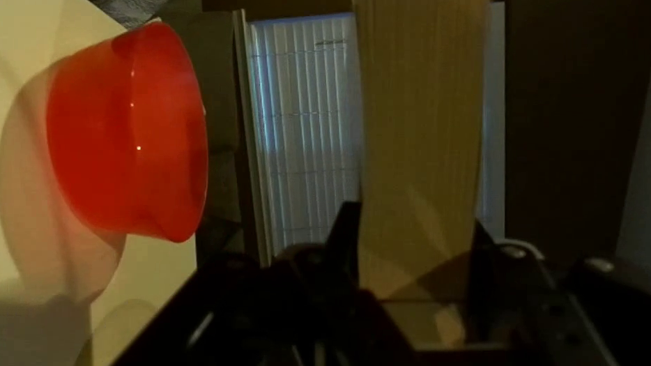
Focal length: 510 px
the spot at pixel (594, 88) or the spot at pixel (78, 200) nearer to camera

the spot at pixel (78, 200)

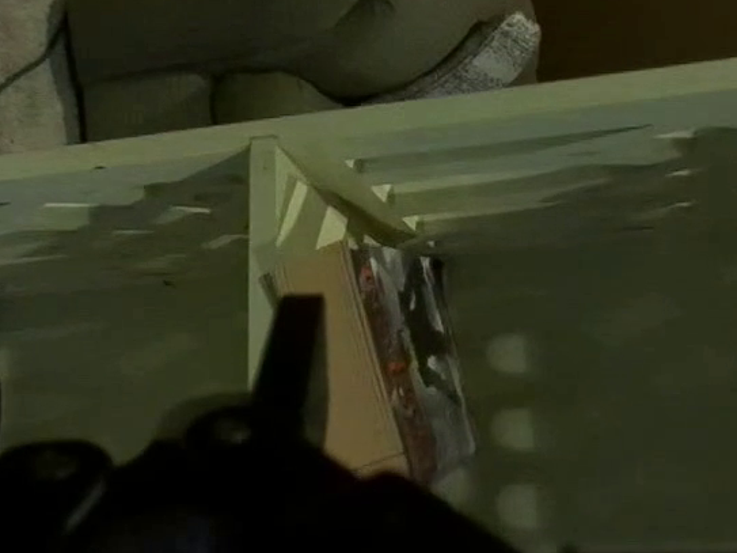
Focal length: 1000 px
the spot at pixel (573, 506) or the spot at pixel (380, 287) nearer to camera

the spot at pixel (380, 287)

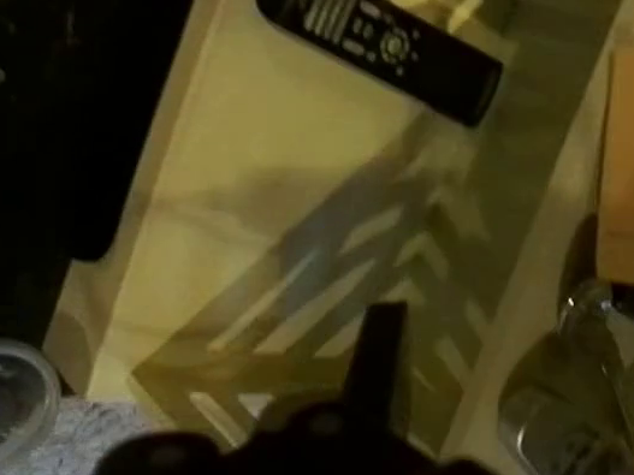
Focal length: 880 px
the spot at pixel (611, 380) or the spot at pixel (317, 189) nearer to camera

the spot at pixel (611, 380)

